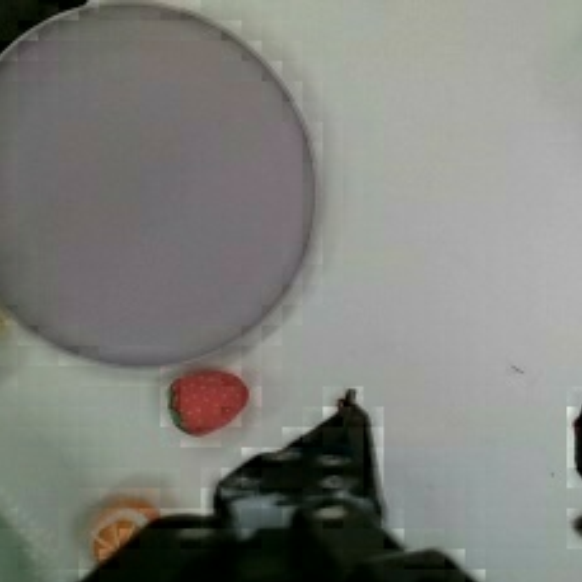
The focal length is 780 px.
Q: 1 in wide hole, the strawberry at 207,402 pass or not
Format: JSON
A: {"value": false}
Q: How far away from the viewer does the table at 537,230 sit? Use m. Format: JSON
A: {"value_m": 0.511}
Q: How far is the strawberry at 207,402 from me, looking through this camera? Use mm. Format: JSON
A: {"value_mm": 488}
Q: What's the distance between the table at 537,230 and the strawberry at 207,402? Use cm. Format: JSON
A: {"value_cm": 24.0}
